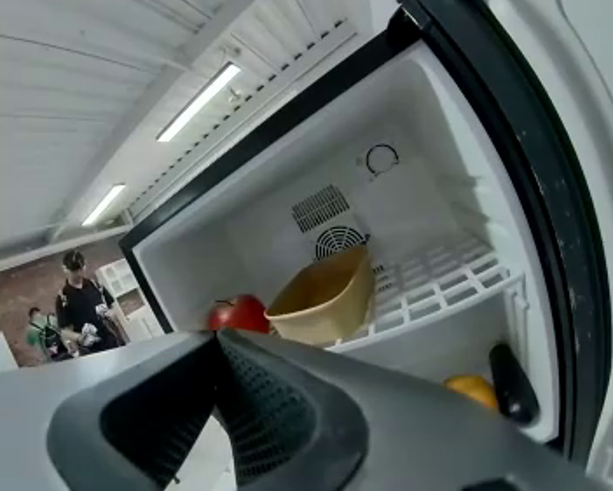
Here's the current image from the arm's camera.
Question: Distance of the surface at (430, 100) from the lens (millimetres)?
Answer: 203 millimetres, roughly.

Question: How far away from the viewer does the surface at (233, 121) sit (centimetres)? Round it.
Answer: It's 348 centimetres away.

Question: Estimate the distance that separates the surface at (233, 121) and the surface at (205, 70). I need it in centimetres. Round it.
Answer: Just about 132 centimetres.

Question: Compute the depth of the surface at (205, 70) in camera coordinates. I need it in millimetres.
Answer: About 2163 millimetres.

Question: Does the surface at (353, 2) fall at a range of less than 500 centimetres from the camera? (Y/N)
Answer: Y.

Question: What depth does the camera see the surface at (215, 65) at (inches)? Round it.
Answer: Depth: 88 inches.

